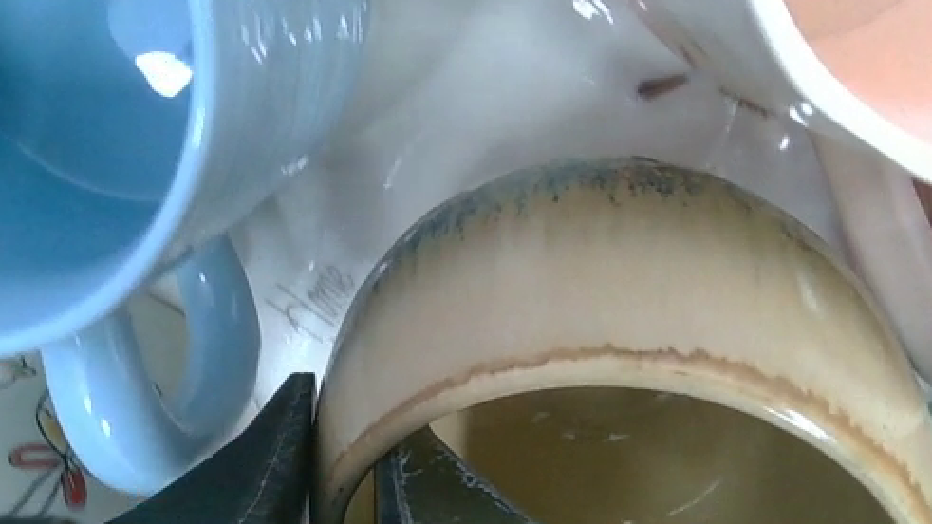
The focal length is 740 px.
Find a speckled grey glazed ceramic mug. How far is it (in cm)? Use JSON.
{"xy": [714, 384], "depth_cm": 8.3}
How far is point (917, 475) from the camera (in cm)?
9.0
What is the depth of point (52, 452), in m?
0.138
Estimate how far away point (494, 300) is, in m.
0.097
